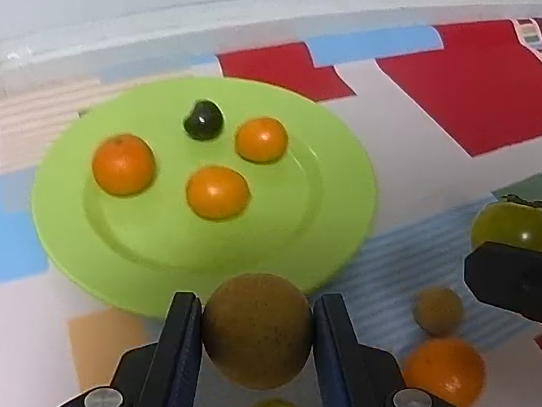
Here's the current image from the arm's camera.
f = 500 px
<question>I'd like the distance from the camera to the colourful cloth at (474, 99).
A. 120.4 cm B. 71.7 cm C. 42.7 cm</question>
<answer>C</answer>
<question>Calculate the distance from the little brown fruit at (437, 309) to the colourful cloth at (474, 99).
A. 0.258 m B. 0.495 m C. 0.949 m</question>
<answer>A</answer>
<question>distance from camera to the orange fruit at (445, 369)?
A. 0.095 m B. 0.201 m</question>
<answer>B</answer>
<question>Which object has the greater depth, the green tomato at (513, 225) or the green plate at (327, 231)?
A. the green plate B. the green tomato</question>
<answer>A</answer>
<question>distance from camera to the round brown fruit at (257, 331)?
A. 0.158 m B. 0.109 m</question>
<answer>B</answer>
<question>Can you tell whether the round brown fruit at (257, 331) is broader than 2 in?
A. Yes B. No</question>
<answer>B</answer>
